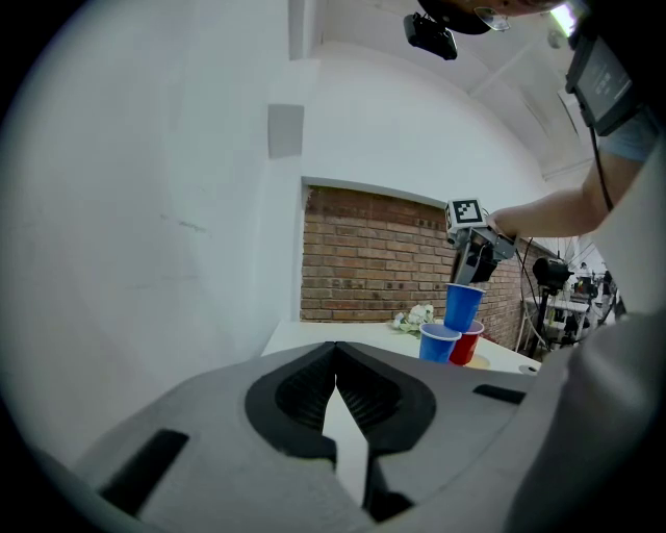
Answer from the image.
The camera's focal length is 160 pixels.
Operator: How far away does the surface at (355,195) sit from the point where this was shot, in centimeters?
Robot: 86.5
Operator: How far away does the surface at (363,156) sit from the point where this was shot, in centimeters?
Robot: 70.1
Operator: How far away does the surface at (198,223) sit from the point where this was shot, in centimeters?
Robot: 25.1
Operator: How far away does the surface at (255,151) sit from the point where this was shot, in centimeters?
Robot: 46.0
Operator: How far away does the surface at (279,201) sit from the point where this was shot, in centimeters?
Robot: 61.2
